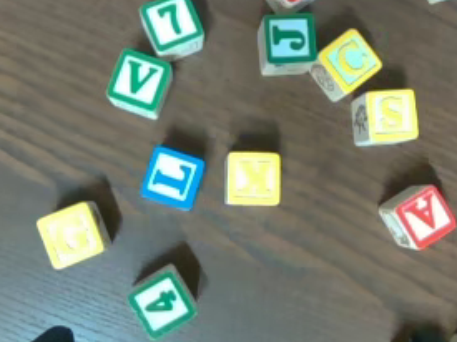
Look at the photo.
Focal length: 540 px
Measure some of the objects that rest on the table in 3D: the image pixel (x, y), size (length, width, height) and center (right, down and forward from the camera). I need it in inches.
1. green letter block: [288, 45], [1.3, 1.2, 1.2], [1.3, -3.0, 13.1] in
2. yellow letter block: [348, 62], [1.3, 1.2, 1.2], [2.7, -2.5, 13.2] in
3. yellow letter block: [386, 117], [1.3, 1.2, 1.2], [3.7, -1.2, 13.2] in

